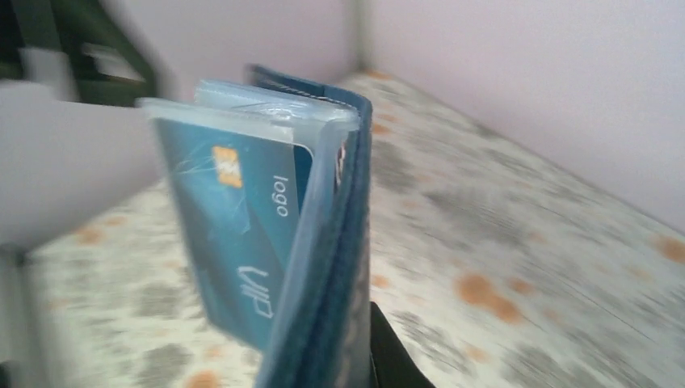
Prompt: Give the 3D distance separating point [579, 194] and point [575, 95]. Use m. Just the number.
Response: 0.147

Prompt: Tell me how far it is between point [417, 362] and point [539, 184]. Use m. Just the number.
Response: 0.334

Prompt: Compute the depth of point [575, 95] in camera coordinates. Use m. Just the number.
Response: 0.465

Prompt: Which has more distance from the camera: point [43, 182] or point [417, 362]?
Response: point [43, 182]

Prompt: Quick one: depth of point [539, 184] (m)? Just the number.
Response: 0.533

Prompt: Where along the depth axis is point [392, 203], counting from the camera (m)? Just the number.
Response: 0.532

Prompt: what is distance of point [579, 194] to the camera
Use m. Just the number.
Response: 0.514

